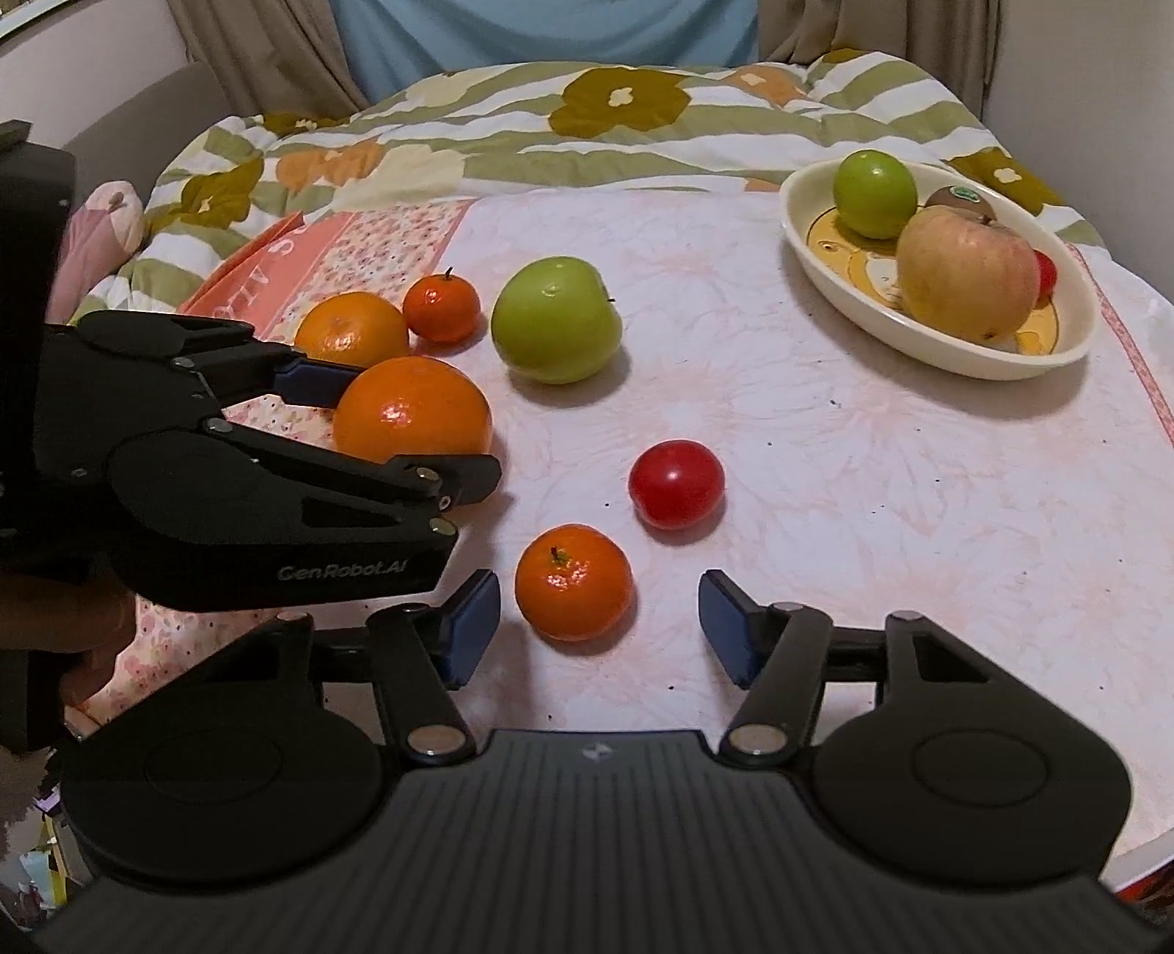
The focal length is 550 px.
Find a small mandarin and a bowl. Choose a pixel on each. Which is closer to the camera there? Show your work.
Small mandarin: at (574, 582), depth ≈ 15.9 cm
Bowl: at (947, 351), depth ≈ 19.2 cm
Comparison: 15.9 < 19.2
Closer to the camera: small mandarin
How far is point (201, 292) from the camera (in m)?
0.29
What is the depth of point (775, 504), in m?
0.20
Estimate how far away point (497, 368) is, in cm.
25.8
